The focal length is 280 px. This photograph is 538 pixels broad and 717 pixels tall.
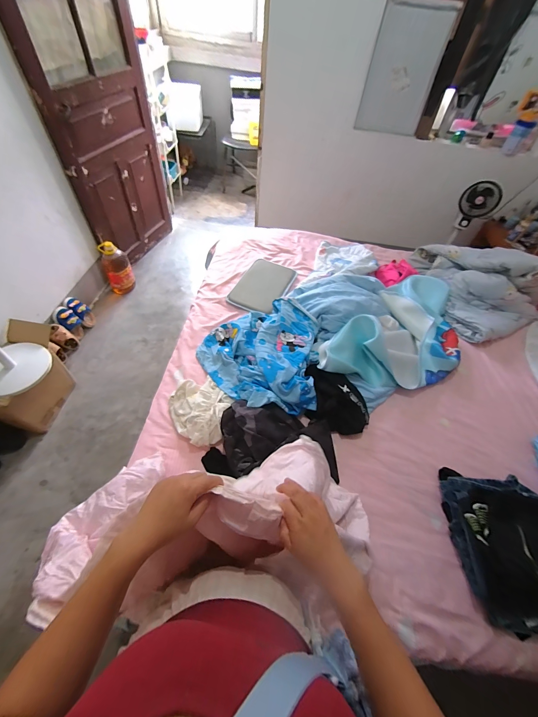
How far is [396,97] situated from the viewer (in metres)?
1.773

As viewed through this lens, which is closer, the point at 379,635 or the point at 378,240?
the point at 379,635

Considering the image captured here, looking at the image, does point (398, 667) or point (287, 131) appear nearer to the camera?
point (398, 667)

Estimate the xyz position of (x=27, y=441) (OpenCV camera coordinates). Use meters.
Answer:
(-1.203, 0.417, 1.421)

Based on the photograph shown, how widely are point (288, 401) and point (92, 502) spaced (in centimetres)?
61.4

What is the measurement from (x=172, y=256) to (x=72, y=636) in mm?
2570

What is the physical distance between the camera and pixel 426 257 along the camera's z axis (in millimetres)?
1586

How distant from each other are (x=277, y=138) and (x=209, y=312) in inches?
61.72

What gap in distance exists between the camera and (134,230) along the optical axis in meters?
2.211

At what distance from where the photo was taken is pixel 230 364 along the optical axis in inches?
41.91

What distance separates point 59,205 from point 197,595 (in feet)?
6.630

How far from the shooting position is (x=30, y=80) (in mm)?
1320

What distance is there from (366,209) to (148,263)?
6.083 ft

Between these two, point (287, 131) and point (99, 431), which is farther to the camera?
point (287, 131)

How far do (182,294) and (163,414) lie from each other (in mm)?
1381

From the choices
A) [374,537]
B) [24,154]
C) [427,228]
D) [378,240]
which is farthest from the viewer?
[378,240]

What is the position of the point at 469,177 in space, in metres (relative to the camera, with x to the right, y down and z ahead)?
(1.347, -1.220, 1.912)

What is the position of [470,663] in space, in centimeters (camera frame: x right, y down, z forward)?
(49.7, 75.3, 70.2)

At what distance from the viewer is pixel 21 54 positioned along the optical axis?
4.137 feet

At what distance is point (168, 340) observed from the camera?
6.184 ft

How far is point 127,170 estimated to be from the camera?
1974 mm

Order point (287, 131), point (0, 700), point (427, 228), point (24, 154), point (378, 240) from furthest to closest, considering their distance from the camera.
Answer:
point (378, 240) → point (427, 228) → point (287, 131) → point (24, 154) → point (0, 700)

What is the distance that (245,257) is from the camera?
1.565 m
